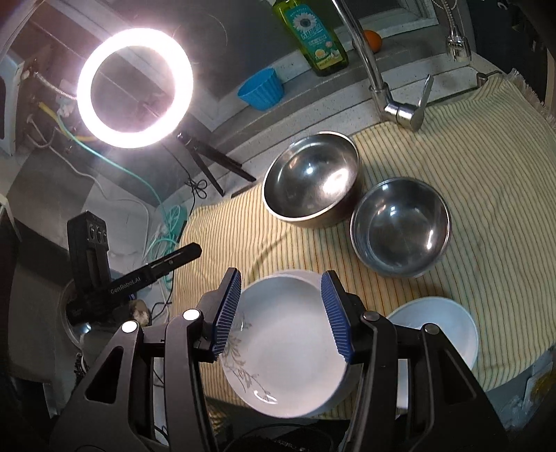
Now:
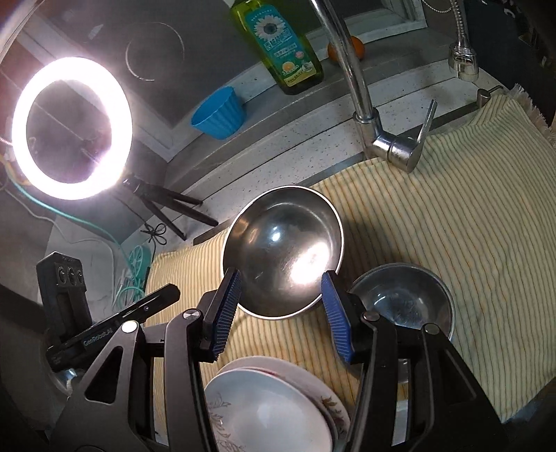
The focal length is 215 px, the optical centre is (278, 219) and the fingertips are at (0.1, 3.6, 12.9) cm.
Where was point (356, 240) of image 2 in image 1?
[371, 178]
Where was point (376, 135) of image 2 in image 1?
[387, 102]
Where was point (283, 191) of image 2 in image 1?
[315, 137]
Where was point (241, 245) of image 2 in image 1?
[280, 177]
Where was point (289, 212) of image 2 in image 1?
[318, 151]
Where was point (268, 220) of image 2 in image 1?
[301, 158]
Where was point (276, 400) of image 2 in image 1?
[297, 311]
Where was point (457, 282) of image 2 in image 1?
[456, 211]
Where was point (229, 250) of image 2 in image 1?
[269, 181]
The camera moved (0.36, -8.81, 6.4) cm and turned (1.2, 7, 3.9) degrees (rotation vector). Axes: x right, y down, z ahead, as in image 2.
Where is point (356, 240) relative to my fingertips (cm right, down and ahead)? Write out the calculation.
Match in image 1: (371, 178)
Lens distortion: too large to triangulate
Estimated depth ≈ 24.6 cm
Right of the camera ≈ 9.3 cm
Down from the camera ≈ 2.5 cm
From the fingertips = (right, down, depth) - fingertips = (9.3, 2.5, 24.6) - (0.1, 3.6, 12.9) = (9.2, -1.1, 11.7) cm
Between the fingers? no
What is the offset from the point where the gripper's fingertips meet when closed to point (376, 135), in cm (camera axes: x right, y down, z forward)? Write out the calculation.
Match in image 1: (387, 102)
Lens distortion: too large to triangulate
Estimated depth ≈ 23.9 cm
Right of the camera ≈ 12.6 cm
Down from the camera ≈ -10.9 cm
From the fingertips = (right, down, depth) - fingertips = (12.6, -10.9, 23.9) - (0.1, 3.6, 12.9) = (12.5, -14.5, 11.0) cm
Between the fingers? no
